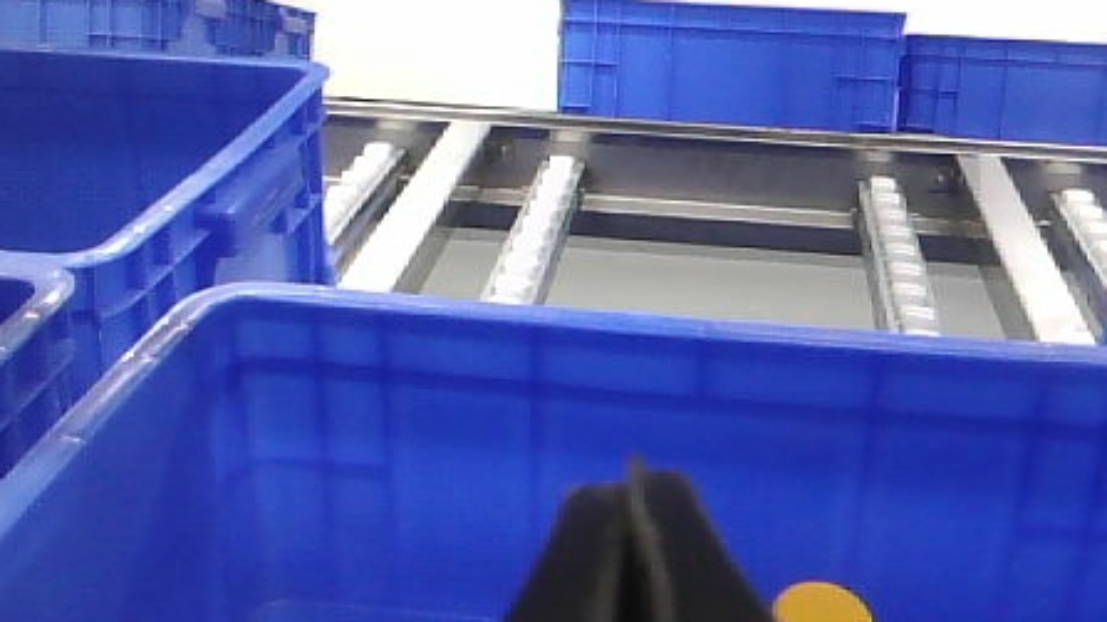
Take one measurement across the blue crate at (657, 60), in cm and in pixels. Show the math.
Actual span ~ 41.9 cm
Opposite edges: (561, 54), (898, 73)
Span in pixels = sqrt((898 - 561)**2 + (73 - 54)**2) = 338 px
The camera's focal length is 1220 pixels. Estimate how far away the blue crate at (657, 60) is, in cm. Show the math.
Depth = focal length * actual span / span in pixels = 1220 * 41.9 / 338 = 151.2 cm
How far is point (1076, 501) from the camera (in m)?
0.50
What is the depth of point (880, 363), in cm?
48.7
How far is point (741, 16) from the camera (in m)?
1.51
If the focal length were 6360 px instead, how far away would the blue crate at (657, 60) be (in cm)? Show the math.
Depth = focal length * actual span / span in pixels = 6360 * 41.9 / 338 = 788.4 cm
